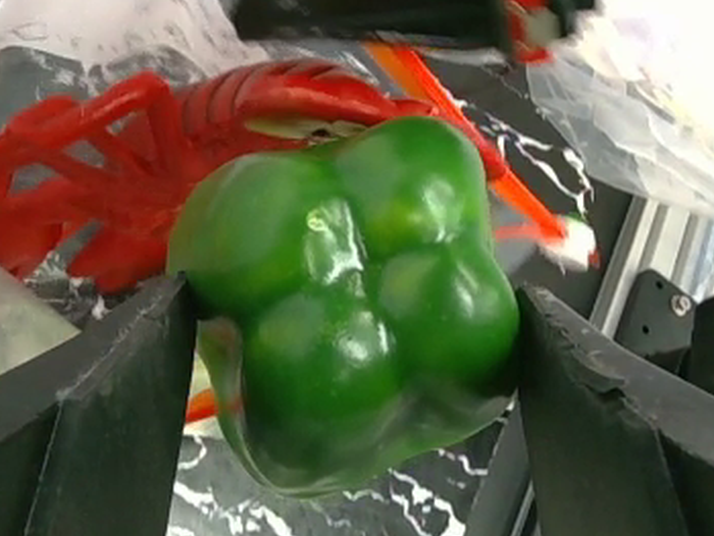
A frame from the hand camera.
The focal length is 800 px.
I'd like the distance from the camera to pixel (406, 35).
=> The camera sees pixel (406, 35) at a depth of 0.20 metres.
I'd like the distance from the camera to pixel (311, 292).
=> The camera sees pixel (311, 292) at a depth of 0.12 metres.
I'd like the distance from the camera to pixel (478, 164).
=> The camera sees pixel (478, 164) at a depth of 0.14 metres.
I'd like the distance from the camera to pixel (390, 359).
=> The camera sees pixel (390, 359) at a depth of 0.12 metres.
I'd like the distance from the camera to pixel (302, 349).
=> The camera sees pixel (302, 349) at a depth of 0.12 metres.
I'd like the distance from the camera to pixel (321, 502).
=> The camera sees pixel (321, 502) at a depth of 0.44 metres.
